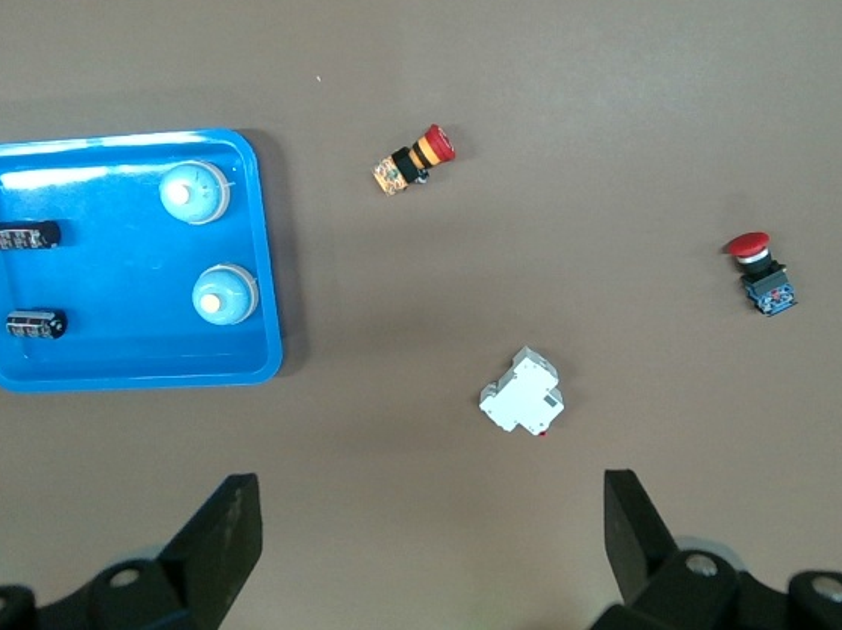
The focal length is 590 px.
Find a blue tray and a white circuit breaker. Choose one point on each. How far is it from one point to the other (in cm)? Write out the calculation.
Blue tray: at (126, 266), depth ≈ 62.5 cm
White circuit breaker: at (525, 396), depth ≈ 59.0 cm
Difference in the image plane ≈ 44.6 cm
Depth difference = 62.5 − 59.0 = 3.5 cm
Distance = √(difference in the image plane² + depth difference²) = √(44.6² + 3.5²) = 44.7 cm
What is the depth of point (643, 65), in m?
0.549
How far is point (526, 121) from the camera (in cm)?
56.6
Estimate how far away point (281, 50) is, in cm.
56.8
